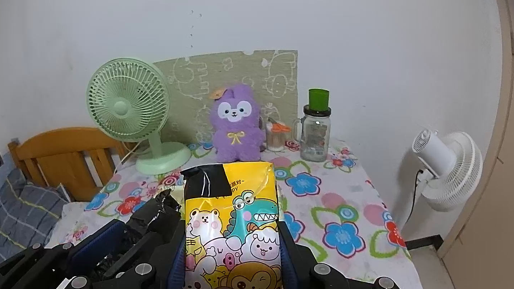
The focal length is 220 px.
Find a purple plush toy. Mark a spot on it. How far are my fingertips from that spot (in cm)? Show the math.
Where the fingertips would meet: pixel (234, 232), depth ≈ 12.9 cm
Purple plush toy: pixel (238, 138), depth ≈ 56.1 cm
Ahead = object depth - fingertip depth = 56.1 - 12.9 = 43.2 cm
Right of the fingertips ≈ 1.5 cm
Down from the fingertips ≈ -12.1 cm
Total distance = √(ahead² + right² + down²) = √(43.2² + 1.5² + (-12.1)²) = 44.9 cm
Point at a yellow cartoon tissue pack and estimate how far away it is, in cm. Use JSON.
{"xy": [230, 201], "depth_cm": 10.3}
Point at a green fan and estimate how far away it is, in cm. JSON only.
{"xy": [127, 91], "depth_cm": 42.1}
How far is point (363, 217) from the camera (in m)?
0.37
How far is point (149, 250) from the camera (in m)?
0.12
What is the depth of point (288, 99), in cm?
62.2
